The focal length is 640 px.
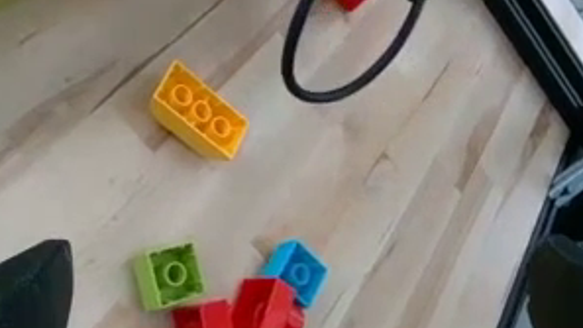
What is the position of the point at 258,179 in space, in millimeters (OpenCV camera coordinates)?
(-24, 11, 436)

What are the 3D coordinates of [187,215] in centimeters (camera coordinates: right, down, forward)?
(-6.5, 3.2, 39.3)

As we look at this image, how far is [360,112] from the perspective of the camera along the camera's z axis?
1.712ft

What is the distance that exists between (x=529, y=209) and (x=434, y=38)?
0.632 feet

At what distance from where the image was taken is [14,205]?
1.069ft

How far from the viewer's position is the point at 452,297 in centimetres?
53.7

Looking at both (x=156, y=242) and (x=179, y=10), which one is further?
(x=179, y=10)

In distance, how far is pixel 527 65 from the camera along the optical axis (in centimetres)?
71.7

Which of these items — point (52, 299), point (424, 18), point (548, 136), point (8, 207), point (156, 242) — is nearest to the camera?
point (52, 299)

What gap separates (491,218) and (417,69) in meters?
0.153

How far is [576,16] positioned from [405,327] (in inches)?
19.97

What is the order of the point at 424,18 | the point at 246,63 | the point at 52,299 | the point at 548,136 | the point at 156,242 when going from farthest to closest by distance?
the point at 548,136 > the point at 424,18 > the point at 246,63 > the point at 156,242 > the point at 52,299

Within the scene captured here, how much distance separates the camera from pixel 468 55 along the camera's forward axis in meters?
0.646

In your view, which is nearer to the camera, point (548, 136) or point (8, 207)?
point (8, 207)

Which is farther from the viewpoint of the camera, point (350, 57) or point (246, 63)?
point (350, 57)

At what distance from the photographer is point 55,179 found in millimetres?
343

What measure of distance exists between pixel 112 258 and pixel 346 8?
0.980 ft

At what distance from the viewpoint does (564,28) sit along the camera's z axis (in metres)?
0.768

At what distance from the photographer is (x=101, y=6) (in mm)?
389

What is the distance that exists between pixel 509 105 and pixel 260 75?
324mm

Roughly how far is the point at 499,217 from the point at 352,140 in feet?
0.628

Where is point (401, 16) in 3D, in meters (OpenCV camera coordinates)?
(0.099, -0.135, 0.590)

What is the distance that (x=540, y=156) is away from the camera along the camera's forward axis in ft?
2.250
